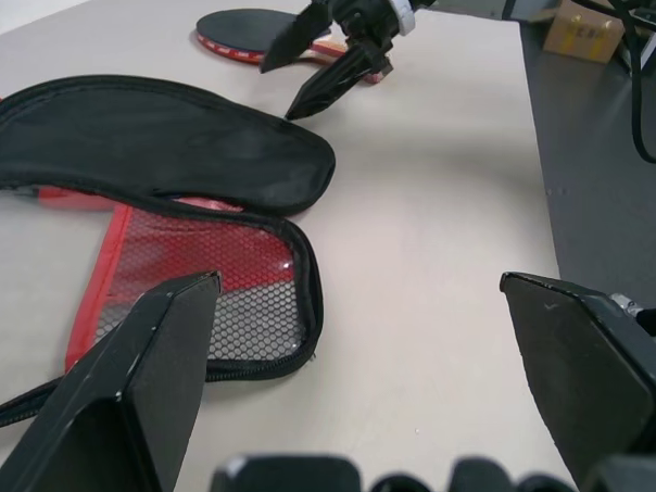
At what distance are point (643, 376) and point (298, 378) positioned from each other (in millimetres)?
173

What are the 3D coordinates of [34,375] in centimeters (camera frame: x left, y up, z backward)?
(13.9, -6.1, -20.0)

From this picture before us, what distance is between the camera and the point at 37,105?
346 millimetres

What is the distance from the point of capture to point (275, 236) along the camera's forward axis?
0.266 meters

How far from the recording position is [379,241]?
0.957ft

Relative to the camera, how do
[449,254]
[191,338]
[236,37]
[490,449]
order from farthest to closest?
[236,37]
[449,254]
[490,449]
[191,338]

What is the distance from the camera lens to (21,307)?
22.5cm

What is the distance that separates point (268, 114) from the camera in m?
0.376

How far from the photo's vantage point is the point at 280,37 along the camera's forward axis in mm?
362

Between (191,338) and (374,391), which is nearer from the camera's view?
(191,338)

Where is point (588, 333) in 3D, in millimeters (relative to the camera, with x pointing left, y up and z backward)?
(-43, -15, -71)

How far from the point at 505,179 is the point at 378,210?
0.393 ft

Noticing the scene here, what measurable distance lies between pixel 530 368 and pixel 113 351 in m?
0.080

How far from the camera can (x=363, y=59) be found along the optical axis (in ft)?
1.099

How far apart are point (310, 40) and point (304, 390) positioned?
28.2cm

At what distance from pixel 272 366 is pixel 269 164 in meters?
0.174

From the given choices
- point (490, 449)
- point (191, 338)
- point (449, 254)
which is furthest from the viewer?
point (449, 254)

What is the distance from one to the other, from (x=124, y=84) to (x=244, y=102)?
0.108m

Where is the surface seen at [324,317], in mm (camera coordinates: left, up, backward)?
(2, -40, -241)

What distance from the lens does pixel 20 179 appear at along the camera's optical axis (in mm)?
279

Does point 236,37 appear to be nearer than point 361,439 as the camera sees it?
No

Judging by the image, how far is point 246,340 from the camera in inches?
8.45
